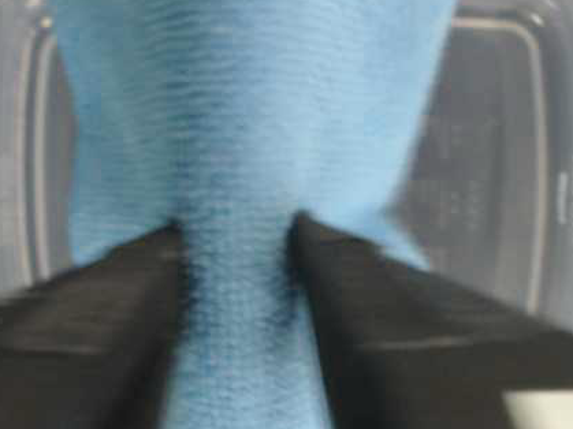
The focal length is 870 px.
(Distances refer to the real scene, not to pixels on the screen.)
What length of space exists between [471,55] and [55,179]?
148 millimetres

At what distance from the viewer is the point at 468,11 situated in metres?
0.286

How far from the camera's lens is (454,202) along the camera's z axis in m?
0.302

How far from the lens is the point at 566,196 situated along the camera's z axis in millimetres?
294

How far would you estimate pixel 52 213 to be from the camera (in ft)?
0.984

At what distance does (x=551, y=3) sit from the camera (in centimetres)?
27.5

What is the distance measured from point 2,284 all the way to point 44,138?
5.2 cm

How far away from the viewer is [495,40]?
28.8 cm

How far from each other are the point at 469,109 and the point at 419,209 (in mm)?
38

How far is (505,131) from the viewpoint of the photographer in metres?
0.295

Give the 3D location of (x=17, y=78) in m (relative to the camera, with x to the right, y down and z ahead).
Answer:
(-0.089, -0.045, 0.283)

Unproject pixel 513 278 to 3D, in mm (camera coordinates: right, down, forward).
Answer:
(79, 22, 305)

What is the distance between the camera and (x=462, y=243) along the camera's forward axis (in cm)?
30.4
